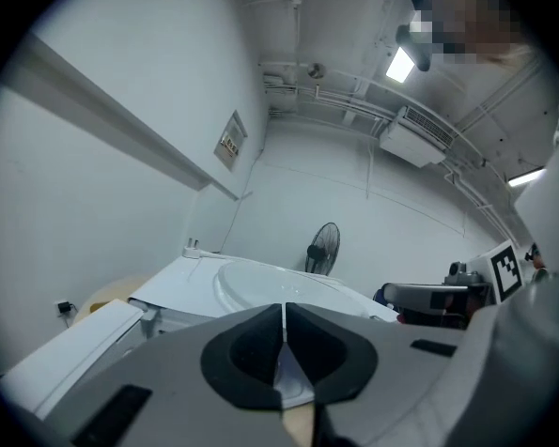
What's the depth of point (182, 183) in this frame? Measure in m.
1.06 meters.

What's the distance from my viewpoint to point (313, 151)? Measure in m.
1.97 meters.

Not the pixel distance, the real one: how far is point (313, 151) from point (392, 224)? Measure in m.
1.59 meters.

